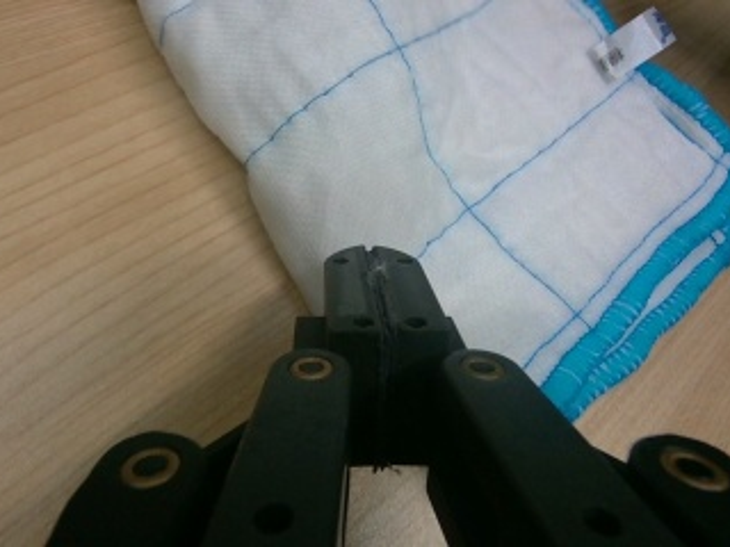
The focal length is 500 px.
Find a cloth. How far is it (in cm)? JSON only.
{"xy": [427, 126], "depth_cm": 14.2}
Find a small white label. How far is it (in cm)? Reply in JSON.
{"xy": [639, 39], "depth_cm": 16.6}
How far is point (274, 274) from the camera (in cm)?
11.7
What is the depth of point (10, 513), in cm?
8.9
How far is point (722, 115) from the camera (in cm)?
19.0
